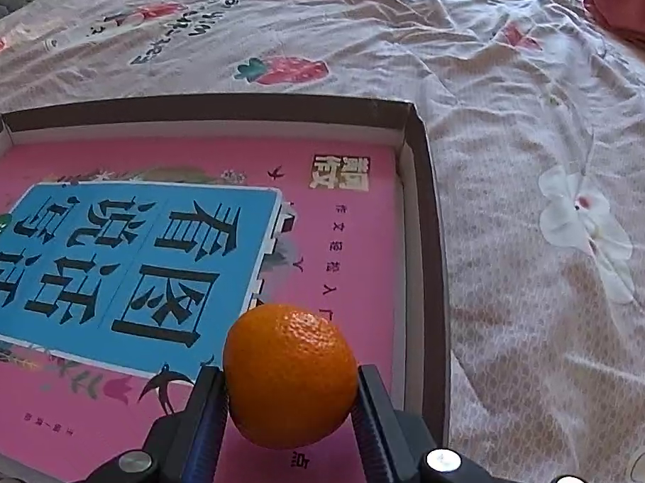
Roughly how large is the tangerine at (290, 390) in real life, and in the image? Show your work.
Physical size: about 3.7 cm
Edge pixels: (290, 306), (290, 448)
Size in the image = 448 - 306 = 142 px
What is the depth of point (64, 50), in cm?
40.5
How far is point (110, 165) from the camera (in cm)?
25.4
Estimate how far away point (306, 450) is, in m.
0.130
